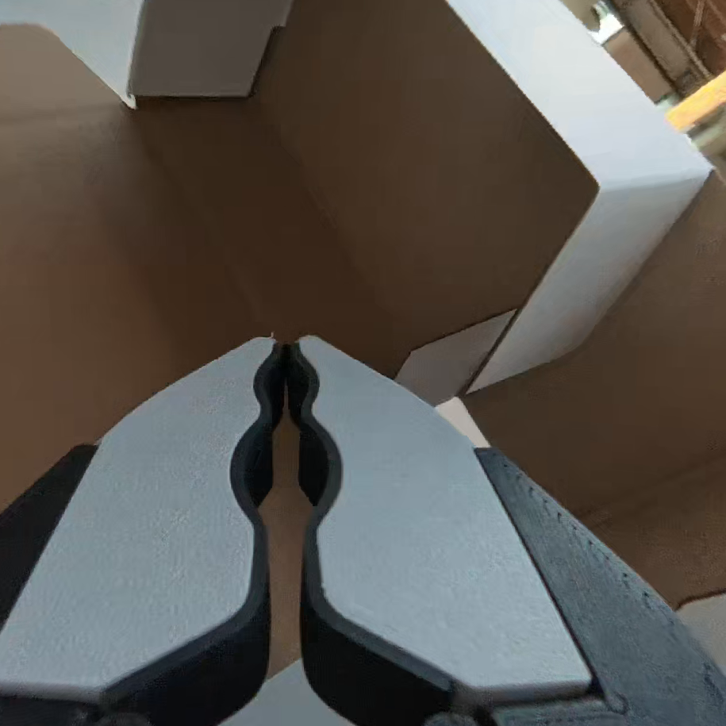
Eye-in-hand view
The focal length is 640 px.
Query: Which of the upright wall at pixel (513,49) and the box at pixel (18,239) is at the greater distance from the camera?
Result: The box.
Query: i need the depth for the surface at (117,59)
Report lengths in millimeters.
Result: 439 mm.
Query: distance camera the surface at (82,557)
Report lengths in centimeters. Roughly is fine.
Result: 7 cm.
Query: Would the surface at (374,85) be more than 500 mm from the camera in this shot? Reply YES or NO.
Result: NO.
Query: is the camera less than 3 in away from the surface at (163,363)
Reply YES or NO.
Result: NO.
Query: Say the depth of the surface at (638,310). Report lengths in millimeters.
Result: 157 mm.
